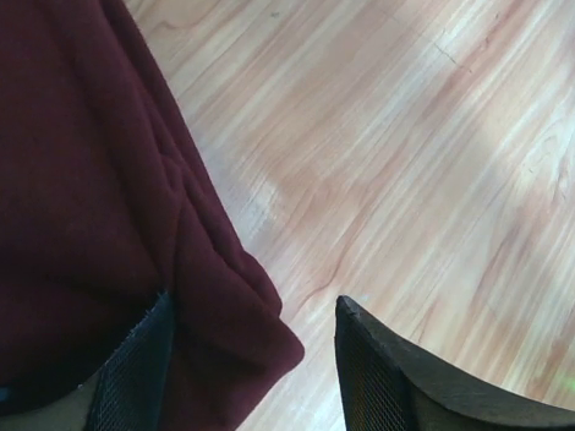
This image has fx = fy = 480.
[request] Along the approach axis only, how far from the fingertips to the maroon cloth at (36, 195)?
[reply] 1.1 cm
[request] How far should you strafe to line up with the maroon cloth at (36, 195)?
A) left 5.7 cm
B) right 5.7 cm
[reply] A
